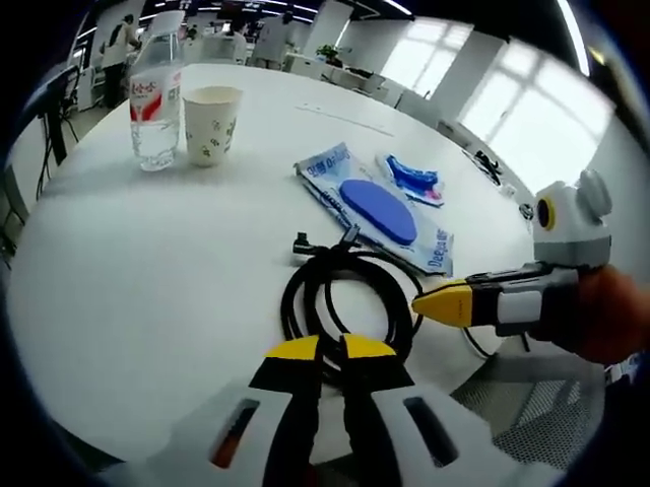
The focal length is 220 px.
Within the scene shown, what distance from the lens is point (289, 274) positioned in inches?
6.57

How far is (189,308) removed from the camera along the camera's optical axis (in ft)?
0.386

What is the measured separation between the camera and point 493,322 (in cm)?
10.1

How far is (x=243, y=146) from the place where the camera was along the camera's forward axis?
0.254 metres

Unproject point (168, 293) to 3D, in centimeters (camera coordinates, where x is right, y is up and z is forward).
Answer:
(-11.6, -3.7, 11.6)

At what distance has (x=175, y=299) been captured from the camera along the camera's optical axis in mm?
116

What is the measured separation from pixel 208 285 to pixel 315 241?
0.334ft

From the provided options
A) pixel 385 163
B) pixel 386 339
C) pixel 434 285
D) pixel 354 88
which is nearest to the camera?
pixel 386 339

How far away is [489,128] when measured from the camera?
1873 millimetres

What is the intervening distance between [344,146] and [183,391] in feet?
1.077

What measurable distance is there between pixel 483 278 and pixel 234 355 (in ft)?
0.637

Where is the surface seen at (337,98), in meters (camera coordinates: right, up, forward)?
(0.023, 0.513, 0.645)

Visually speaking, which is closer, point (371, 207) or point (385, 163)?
point (371, 207)

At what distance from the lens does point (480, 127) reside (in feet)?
6.474

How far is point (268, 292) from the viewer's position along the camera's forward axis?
0.151 metres

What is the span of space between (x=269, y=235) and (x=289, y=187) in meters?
0.077

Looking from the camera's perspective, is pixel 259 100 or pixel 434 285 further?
pixel 259 100

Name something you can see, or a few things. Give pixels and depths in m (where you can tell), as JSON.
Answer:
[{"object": "coiled cable", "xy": [346, 294]}, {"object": "worktop", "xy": [153, 253], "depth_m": 0.126}, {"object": "wipes packet", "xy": [381, 208], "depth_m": 0.255}]
